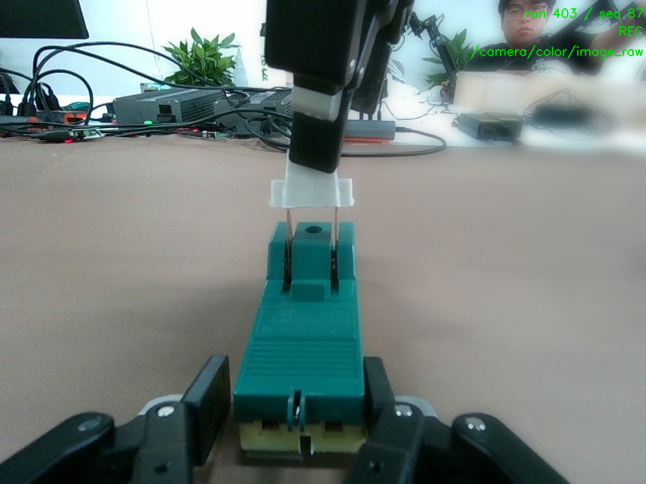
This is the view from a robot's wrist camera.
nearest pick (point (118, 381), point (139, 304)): Point (118, 381).
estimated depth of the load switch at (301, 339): 14.7 cm.
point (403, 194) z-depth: 39.7 cm.
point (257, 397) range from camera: 12.6 cm.
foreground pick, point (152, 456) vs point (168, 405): Point (152, 456).
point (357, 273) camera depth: 25.3 cm.
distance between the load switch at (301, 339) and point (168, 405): 5.1 cm.
